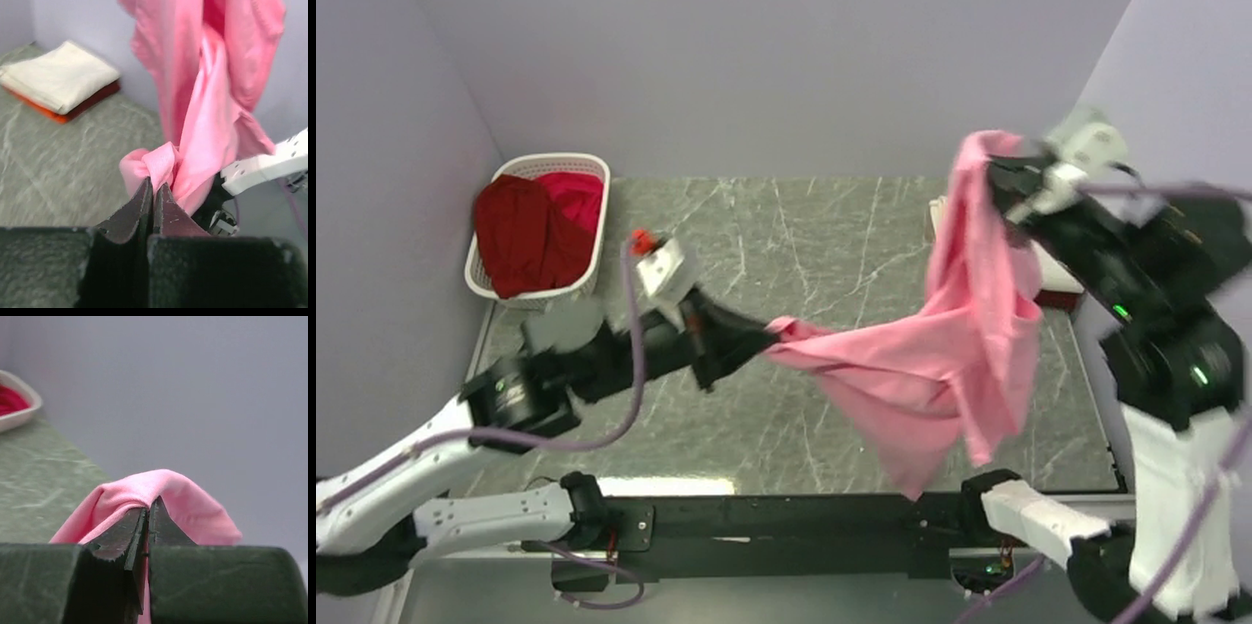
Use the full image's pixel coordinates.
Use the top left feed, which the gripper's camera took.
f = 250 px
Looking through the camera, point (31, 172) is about 57.9 cm away.
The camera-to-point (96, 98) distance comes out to 76.2 cm.
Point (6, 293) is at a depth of 3.0 cm.
